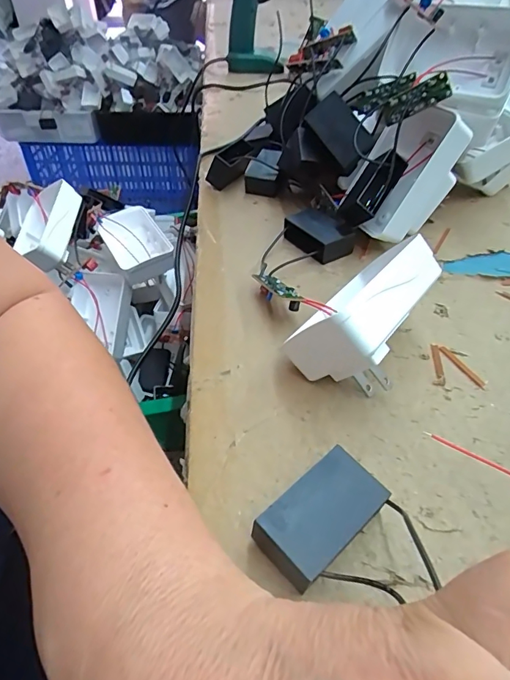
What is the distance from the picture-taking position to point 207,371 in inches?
9.71

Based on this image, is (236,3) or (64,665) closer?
(64,665)

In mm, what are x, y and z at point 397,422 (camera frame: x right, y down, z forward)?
(70, 40, 222)

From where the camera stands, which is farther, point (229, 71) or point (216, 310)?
point (229, 71)

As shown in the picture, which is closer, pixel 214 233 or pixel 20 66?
pixel 214 233

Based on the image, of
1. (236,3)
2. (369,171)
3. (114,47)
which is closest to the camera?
(369,171)

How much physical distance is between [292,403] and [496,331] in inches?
5.36

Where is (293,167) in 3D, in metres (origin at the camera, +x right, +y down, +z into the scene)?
(0.031, -0.136, 0.356)

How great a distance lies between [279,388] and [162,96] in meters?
1.491

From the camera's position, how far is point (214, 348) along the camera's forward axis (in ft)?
0.856

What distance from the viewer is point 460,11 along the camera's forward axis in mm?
304

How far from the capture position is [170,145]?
1466mm

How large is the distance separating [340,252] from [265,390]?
13.9 cm

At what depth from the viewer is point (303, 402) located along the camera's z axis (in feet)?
0.757

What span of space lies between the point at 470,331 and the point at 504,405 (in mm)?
57

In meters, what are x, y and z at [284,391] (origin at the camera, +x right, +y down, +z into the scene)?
(0.015, 0.027, 0.236)

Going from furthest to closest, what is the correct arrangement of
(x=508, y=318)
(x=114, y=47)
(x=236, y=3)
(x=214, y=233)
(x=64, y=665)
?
(x=114, y=47) → (x=236, y=3) → (x=214, y=233) → (x=508, y=318) → (x=64, y=665)

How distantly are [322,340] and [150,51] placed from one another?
1.544 metres

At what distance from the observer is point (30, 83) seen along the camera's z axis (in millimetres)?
1471

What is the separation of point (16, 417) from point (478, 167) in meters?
0.378

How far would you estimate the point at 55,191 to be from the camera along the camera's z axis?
0.450 meters

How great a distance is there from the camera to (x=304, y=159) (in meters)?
0.340

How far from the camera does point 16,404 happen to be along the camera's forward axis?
17.7 centimetres
